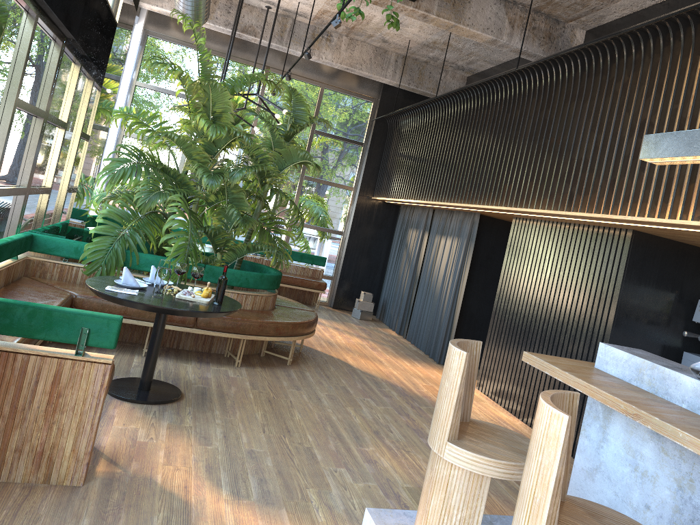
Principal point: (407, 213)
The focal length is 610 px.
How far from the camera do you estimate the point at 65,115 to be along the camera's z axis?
554 cm

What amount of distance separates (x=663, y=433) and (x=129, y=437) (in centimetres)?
302

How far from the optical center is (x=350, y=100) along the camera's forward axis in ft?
35.3

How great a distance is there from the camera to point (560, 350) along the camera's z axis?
571cm

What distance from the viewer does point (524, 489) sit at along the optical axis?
2095 millimetres

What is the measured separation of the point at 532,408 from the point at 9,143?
5133mm

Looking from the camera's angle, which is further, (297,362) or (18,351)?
(297,362)

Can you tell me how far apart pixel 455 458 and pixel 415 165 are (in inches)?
265

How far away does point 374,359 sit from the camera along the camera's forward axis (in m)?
7.34

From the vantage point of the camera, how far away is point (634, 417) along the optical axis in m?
2.68

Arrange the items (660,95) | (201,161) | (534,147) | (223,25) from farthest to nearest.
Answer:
(223,25), (201,161), (534,147), (660,95)

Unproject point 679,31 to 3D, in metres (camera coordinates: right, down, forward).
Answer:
(1.98, -1.33, 4.42)

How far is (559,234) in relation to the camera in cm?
616

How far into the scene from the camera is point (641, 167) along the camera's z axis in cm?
449

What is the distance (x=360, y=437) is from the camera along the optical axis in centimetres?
456

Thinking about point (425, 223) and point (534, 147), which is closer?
point (534, 147)

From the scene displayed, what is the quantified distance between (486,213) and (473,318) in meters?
1.48

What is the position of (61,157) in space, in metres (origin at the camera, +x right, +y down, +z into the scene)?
(-3.17, -0.51, 5.54)

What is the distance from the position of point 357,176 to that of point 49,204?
581cm

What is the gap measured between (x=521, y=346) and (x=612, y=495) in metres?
3.10

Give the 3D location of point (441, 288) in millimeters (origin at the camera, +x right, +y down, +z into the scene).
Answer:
(470, 1029, 8346)

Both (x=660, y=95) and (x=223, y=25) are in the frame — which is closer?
(x=660, y=95)

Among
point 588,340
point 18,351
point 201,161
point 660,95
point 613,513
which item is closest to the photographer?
point 613,513
